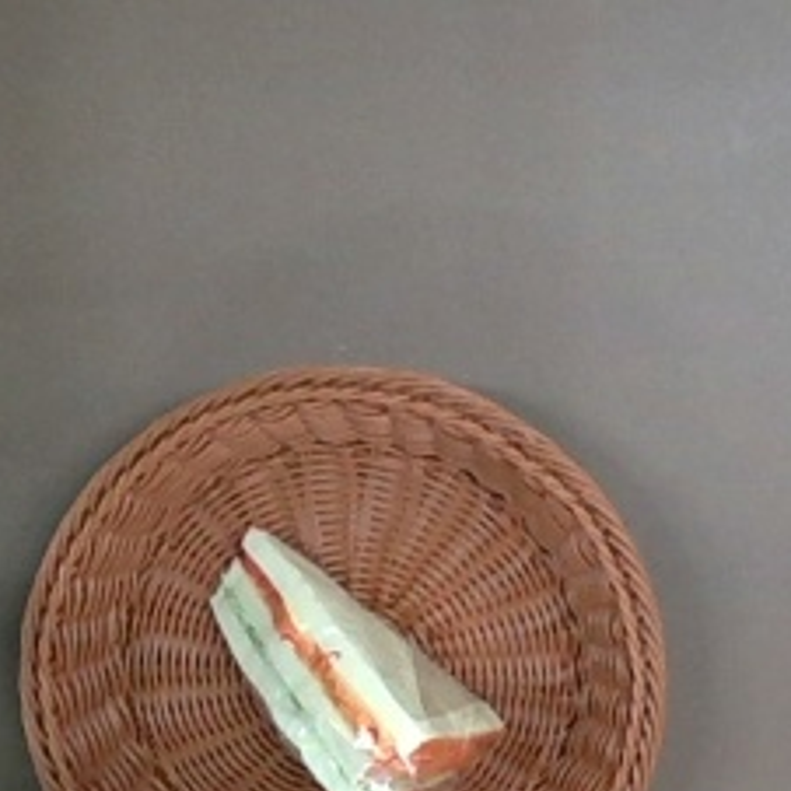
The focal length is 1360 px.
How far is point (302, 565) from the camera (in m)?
0.615
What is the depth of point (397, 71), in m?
0.623
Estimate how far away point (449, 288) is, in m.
0.641
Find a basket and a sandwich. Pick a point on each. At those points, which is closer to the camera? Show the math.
Basket: at (435, 505), depth ≈ 64.6 cm
Sandwich: at (372, 715), depth ≈ 55.7 cm
Depths: 55.7 < 64.6
Closer to the camera: sandwich
